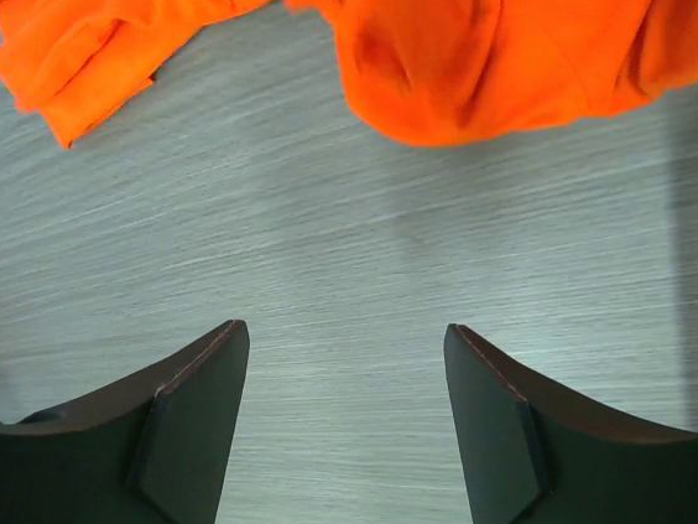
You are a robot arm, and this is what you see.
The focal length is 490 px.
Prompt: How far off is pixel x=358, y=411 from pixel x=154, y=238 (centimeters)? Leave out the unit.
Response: 18.0

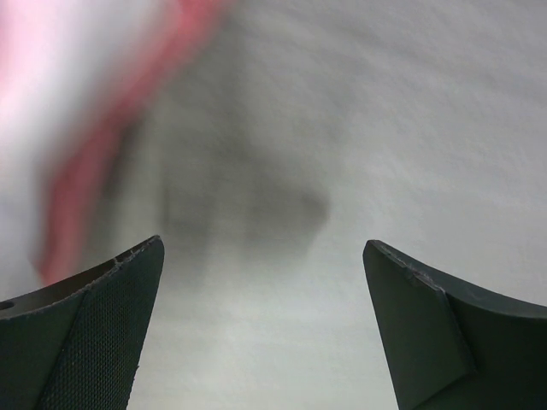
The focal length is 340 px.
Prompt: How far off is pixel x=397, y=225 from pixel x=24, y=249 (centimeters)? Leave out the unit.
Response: 18.6

